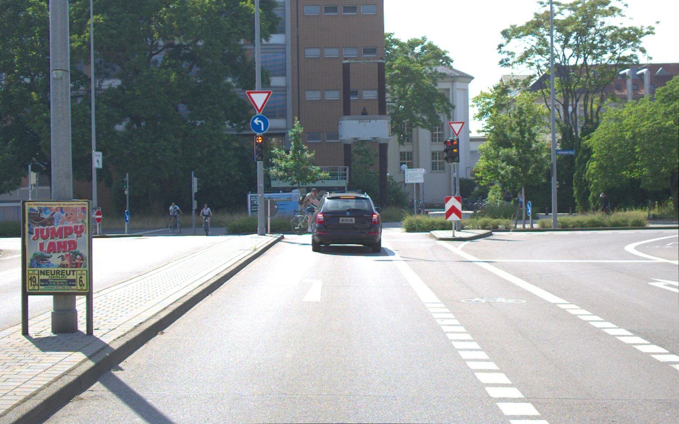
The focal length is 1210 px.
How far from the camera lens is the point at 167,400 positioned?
883cm

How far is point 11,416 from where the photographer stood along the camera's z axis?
7463mm

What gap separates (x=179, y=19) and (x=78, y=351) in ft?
222

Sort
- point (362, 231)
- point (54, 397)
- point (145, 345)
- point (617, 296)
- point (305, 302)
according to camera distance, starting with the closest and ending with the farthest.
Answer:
1. point (54, 397)
2. point (145, 345)
3. point (305, 302)
4. point (617, 296)
5. point (362, 231)

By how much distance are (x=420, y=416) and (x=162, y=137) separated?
6956 centimetres

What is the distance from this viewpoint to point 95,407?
27.6 ft

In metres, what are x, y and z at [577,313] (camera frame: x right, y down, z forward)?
(3.01, 1.33, 15.21)

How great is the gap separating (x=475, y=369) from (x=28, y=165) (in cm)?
6448

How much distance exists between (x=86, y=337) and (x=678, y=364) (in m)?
5.43

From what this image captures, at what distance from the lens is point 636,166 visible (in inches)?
2711

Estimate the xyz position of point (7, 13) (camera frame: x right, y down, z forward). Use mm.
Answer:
(-20292, -11866, 74693)

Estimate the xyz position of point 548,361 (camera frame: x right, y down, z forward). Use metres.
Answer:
(1.92, 1.39, 11.01)

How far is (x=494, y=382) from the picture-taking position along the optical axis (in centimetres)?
983

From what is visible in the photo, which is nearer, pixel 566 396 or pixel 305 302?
pixel 566 396

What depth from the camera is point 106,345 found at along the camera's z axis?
35.0 ft

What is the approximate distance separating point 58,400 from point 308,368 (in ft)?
9.02

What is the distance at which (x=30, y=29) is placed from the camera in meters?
74.5

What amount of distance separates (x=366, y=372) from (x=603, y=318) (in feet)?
17.5

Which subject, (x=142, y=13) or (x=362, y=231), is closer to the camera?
(x=362, y=231)

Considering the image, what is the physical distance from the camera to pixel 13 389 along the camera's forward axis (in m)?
8.35

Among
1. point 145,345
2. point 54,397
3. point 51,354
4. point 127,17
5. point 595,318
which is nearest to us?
point 54,397

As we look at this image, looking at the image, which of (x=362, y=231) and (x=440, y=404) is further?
(x=362, y=231)

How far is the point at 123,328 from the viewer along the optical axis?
12022 millimetres
